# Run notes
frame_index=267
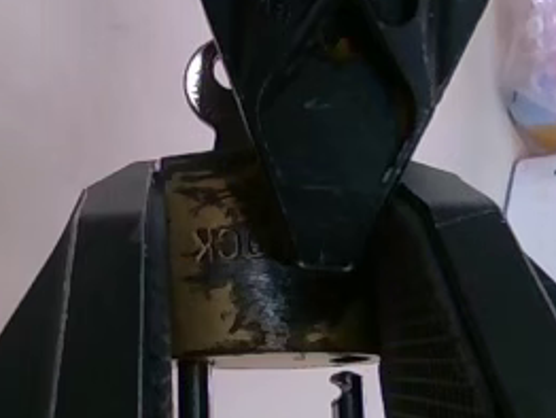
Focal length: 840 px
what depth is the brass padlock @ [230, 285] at 8.8 centimeters
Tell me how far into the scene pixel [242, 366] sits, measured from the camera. 9.5 centimeters
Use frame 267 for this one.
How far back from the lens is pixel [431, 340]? 7.4 centimeters
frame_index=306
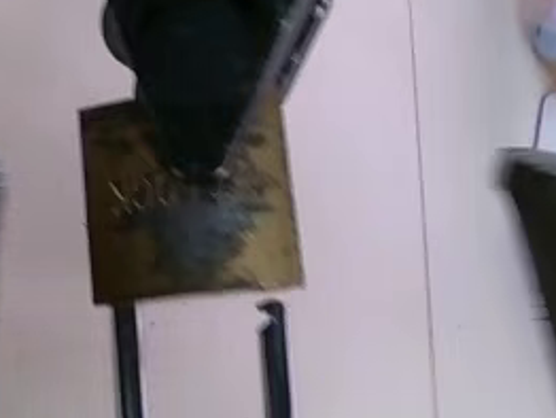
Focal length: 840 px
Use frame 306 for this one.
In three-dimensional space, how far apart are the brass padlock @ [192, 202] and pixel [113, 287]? 1.4 centimeters
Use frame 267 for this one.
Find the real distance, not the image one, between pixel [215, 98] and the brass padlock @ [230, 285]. 2.3 centimeters
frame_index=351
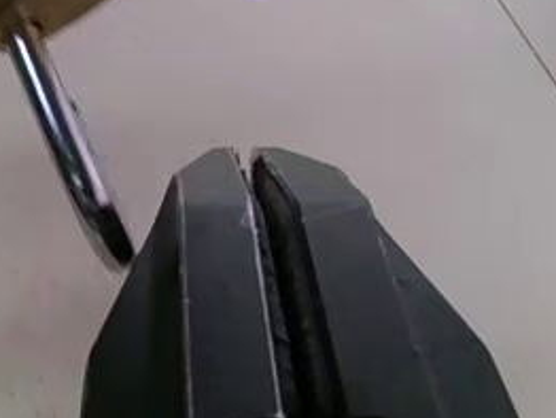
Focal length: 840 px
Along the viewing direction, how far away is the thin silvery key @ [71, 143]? 8.9 centimeters
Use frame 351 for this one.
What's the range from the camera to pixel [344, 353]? 6.5 centimeters
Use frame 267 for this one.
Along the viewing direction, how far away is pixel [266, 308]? 8.7 centimeters
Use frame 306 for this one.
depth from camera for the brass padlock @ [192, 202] 10.0 centimeters
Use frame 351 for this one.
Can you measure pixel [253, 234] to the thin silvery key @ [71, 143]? 2.4 centimeters
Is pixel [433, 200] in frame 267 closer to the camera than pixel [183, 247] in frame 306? yep
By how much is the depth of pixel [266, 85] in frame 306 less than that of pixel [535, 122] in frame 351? 19.9 centimeters
